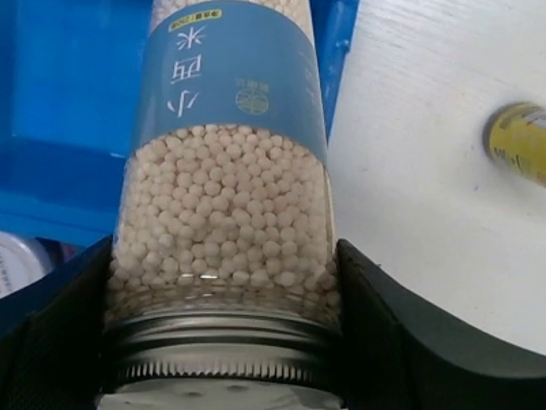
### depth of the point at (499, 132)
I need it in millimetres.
Somewhere near 328 mm.

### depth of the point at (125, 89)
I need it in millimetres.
Somewhere near 360 mm.

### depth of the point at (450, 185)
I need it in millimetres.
Somewhere near 369 mm.

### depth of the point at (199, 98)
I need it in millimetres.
Somewhere near 133 mm.

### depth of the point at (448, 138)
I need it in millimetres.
Somewhere near 359 mm.

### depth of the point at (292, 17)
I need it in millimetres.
Somewhere near 167 mm.

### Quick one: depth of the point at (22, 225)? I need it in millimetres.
The point at (22, 225) sits about 277 mm away.

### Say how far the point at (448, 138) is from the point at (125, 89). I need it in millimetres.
roughly 221 mm

